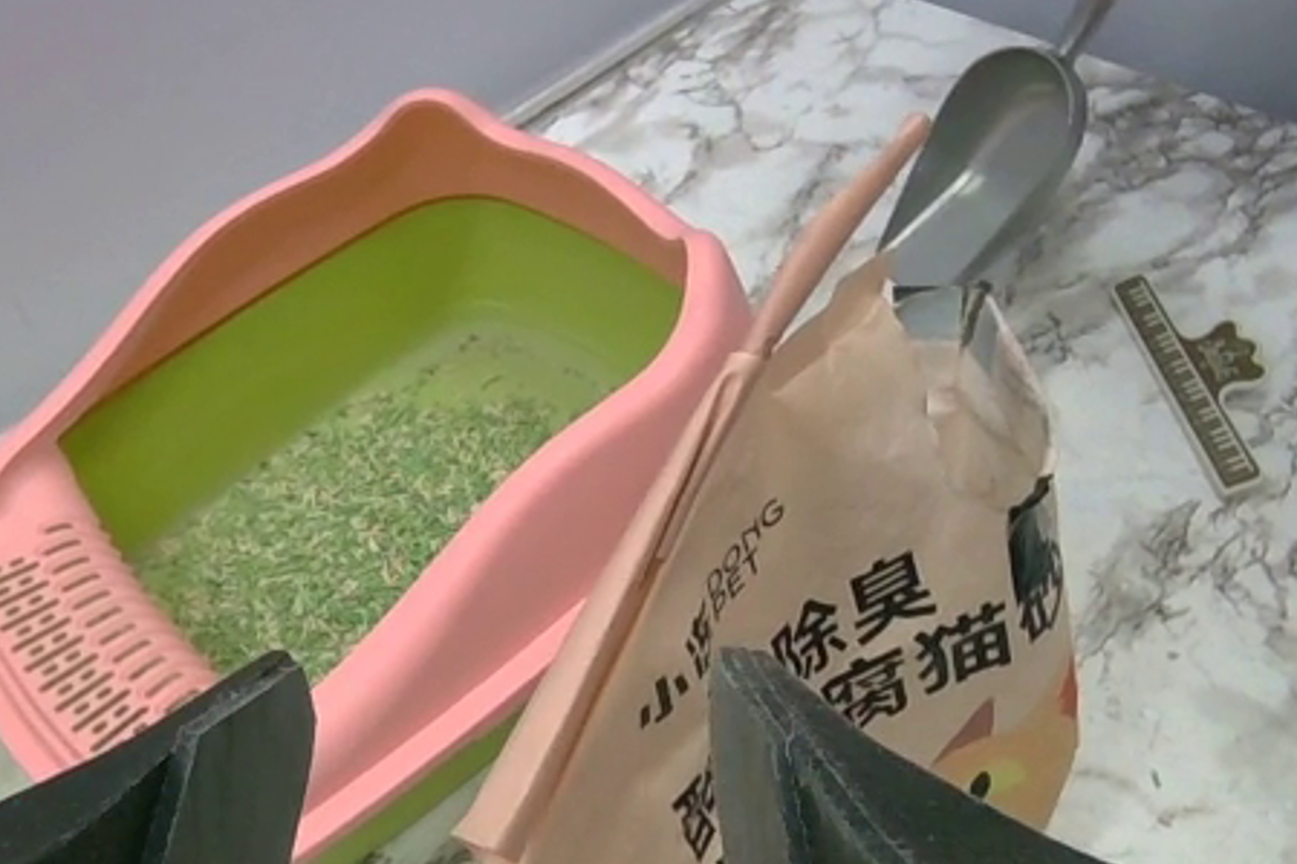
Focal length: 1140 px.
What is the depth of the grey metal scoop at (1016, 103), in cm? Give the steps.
True span ≈ 6.9 cm
Edge pixels: (963, 73), (1081, 141)
Apparent span = √((1081 - 963)² + (141 - 73)²) = 136 px
Distance = focal length · true span / apparent span = 1140 · 6.9 / 136 = 57.8 cm
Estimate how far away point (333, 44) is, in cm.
70.0
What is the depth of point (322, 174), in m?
0.55
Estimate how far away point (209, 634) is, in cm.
55.8
